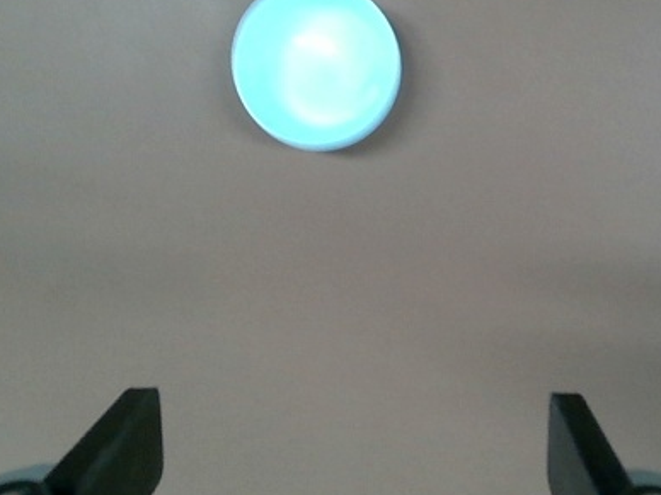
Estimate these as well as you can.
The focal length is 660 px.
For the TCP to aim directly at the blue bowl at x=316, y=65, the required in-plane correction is 2 inches left and 4 inches up.
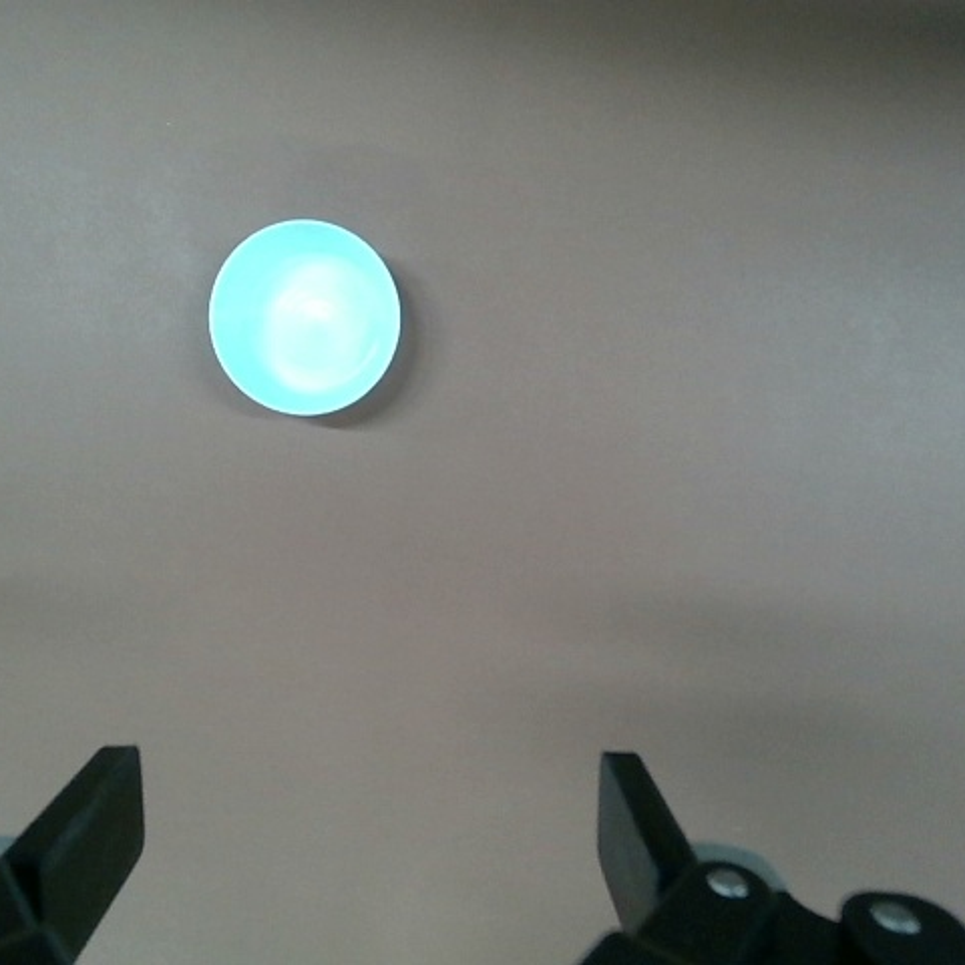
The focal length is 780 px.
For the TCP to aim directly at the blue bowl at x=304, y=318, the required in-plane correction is 3 inches left and 5 inches up.
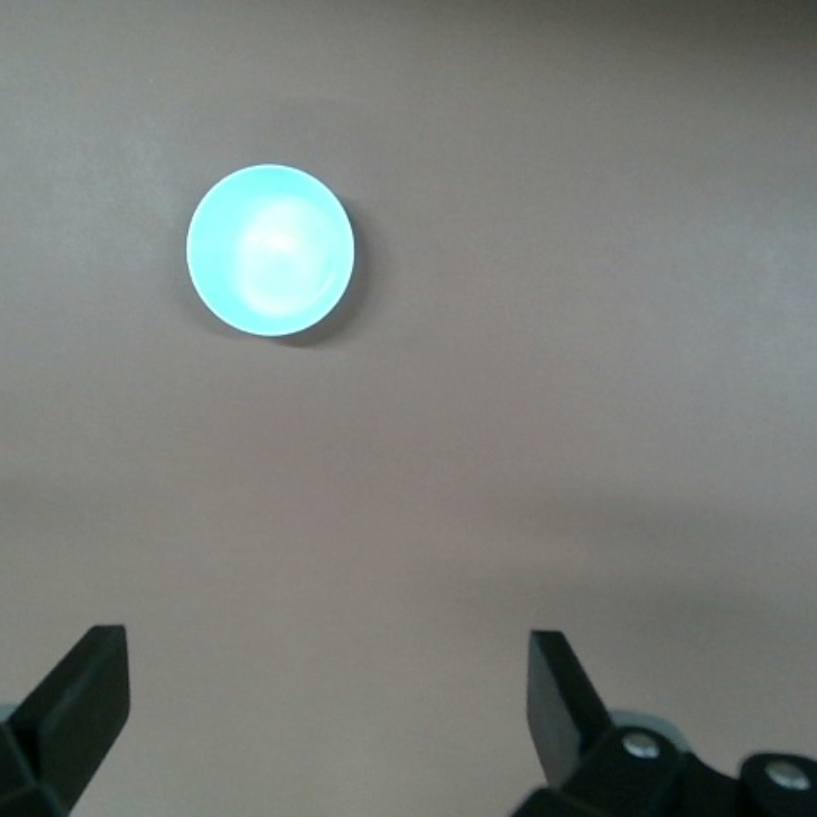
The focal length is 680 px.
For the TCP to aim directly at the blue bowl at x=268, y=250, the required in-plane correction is 3 inches left and 5 inches up.
